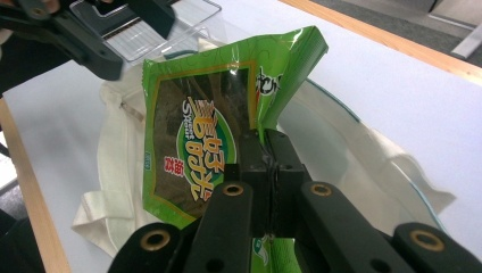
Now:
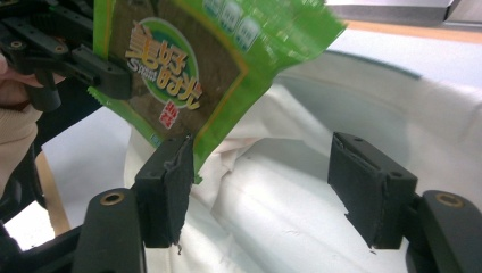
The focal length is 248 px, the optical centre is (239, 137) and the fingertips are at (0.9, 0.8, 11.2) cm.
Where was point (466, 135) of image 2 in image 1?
[379, 173]
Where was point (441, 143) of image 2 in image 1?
[366, 171]
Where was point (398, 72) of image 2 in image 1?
[347, 111]
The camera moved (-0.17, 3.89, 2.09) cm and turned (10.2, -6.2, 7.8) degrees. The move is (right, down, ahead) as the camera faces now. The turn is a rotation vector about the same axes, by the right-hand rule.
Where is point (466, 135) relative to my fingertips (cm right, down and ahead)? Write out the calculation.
Match in image 1: (379, 173)
Lens distortion: small
Without the rotation = (379, 173) rotated by (-10.2, 6.2, -7.8) degrees = (430, 200)
Disparity in y = 200 − 135 = 65 px
Pixels from centre = 200 − 137 = 63 px
Depth = (focal length × move down − pixels from centre × move ahead) / disparity = (248 × 3.89 − 63 × 2.09) / 65 = (964.72 − 131.67) / 65 = 833.05 / 65 = 12.8 cm
Right of the camera = (x − centre x) × depth / focal length = (466 − 239) × 12.8 / 248 = 11.7 cm
Down from the camera = (y − centre y) × depth / focal length = (135 − 137) × 12.8 / 248 = -0.1 cm
Offset = (right, down, depth) − fingertips = (11.7, -0.1, 12.8) − (0.9, 0.8, 11.2) = (10.8, -0.9, 1.6) cm
Between the fingers? no
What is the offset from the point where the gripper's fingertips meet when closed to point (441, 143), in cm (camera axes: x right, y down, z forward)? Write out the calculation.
Match in image 1: (366, 171)
Lens distortion: small
Without the rotation = (366, 171) rotated by (-10.2, 6.2, -7.8) degrees = (415, 200)
Disparity in y = 200 − 143 = 57 px
Pixels from centre = 200 − 137 = 63 px
Depth = (focal length × move down − pixels from centre × move ahead) / disparity = (248 × 3.89 − 63 × 2.09) / 57 = (964.72 − 131.67) / 57 = 833.05 / 57 = 14.6 cm
Right of the camera = (x − centre x) × depth / focal length = (441 − 239) × 14.6 / 248 = 11.9 cm
Down from the camera = (y − centre y) × depth / focal length = (143 − 137) × 14.6 / 248 = 0.4 cm
Offset = (right, down, depth) − fingertips = (11.9, 0.4, 14.6) − (0.9, 0.8, 11.2) = (11.0, -0.4, 3.4) cm
Between the fingers? no
